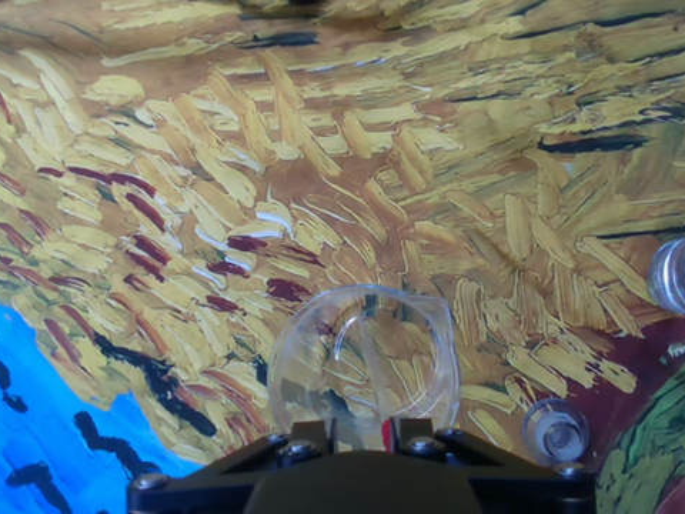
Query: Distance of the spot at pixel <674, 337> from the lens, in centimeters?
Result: 36.9 cm.
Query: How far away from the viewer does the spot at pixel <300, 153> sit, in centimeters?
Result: 40.3 cm.
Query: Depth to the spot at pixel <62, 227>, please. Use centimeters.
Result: 42.3 cm.
